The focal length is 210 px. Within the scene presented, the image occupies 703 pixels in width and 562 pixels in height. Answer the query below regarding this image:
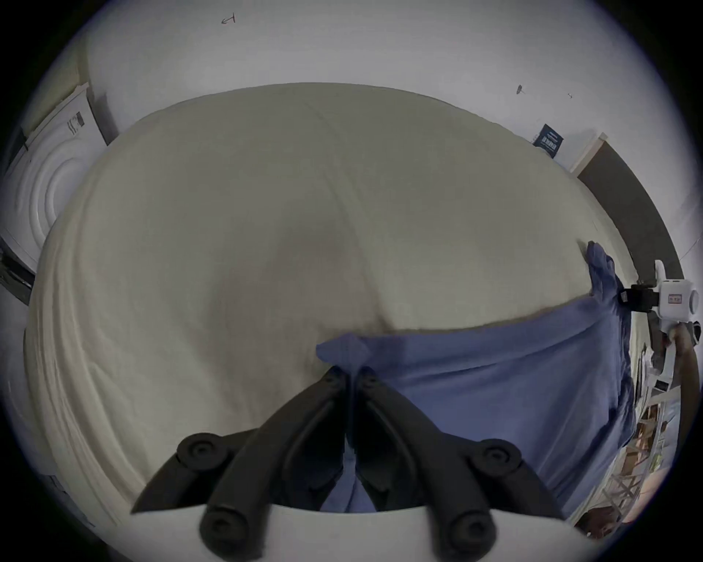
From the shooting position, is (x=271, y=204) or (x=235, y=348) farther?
(x=271, y=204)

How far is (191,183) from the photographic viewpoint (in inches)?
6.76

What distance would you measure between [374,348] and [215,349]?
0.344 ft

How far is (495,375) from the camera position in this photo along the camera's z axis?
14.5cm

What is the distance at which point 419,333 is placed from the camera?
0.133 m

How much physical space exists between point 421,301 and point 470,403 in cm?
10.3

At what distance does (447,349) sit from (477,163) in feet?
0.972

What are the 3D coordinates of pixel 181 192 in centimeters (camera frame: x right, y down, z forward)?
(-18.9, -10.0, 16.5)

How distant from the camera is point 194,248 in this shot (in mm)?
139

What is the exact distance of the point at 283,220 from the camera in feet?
0.518

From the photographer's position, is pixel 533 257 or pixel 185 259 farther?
pixel 533 257

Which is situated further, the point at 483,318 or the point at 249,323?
the point at 483,318

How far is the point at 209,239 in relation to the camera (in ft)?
0.472

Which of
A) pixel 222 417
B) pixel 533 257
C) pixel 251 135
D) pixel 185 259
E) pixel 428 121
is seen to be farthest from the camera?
pixel 428 121

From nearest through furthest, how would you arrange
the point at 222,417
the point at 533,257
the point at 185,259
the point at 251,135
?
the point at 222,417, the point at 185,259, the point at 533,257, the point at 251,135

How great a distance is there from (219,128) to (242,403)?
0.383 meters

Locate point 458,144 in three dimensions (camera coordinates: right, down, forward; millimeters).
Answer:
(184, -237, 277)

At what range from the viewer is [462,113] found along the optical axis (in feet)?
1.377

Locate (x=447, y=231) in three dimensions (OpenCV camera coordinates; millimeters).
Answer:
(88, -46, 175)

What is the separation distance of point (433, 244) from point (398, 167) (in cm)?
11.0

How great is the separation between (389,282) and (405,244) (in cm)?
3.8

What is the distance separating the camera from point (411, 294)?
0.471 feet

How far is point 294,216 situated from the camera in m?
0.161
